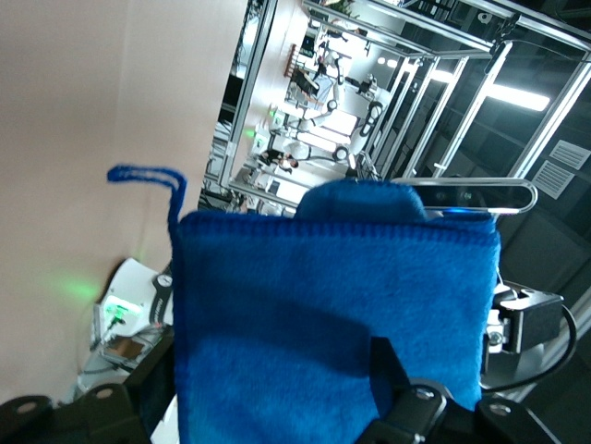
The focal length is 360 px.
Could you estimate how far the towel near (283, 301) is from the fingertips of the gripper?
I estimate 4.0 cm.
